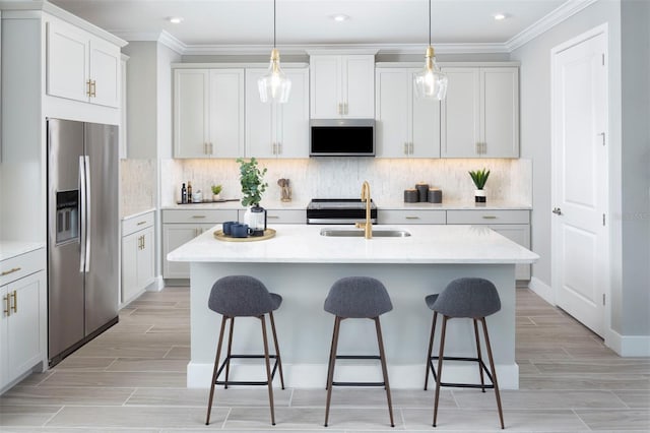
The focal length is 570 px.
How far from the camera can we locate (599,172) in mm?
4363

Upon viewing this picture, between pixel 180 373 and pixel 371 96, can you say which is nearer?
pixel 180 373

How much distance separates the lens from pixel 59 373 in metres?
3.70

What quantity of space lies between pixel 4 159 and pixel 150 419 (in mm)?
1956

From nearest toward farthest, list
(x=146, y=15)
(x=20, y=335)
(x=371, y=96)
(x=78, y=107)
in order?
(x=20, y=335) → (x=78, y=107) → (x=146, y=15) → (x=371, y=96)

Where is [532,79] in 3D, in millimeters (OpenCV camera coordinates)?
(2153, -1416, 5867)

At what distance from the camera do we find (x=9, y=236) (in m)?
3.69

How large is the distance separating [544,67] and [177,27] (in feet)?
12.0

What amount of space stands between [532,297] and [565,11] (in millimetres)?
2702

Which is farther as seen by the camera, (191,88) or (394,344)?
(191,88)

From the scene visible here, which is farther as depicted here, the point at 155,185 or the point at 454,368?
the point at 155,185

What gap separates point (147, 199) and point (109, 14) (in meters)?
1.88

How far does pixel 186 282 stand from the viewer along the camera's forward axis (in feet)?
20.5

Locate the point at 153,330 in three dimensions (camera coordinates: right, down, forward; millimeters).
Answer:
(-1399, 934, 4625)

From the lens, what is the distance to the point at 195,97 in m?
6.37

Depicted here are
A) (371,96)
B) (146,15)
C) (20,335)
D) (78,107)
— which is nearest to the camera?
(20,335)

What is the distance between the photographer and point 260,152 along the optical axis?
639 centimetres

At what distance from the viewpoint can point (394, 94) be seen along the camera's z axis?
6.30m

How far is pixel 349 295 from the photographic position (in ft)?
9.72

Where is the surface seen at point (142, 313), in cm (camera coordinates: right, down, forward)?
(-166, 88, 515)

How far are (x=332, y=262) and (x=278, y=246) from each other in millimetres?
466

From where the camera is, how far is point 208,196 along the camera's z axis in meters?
6.80

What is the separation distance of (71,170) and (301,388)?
7.11 feet
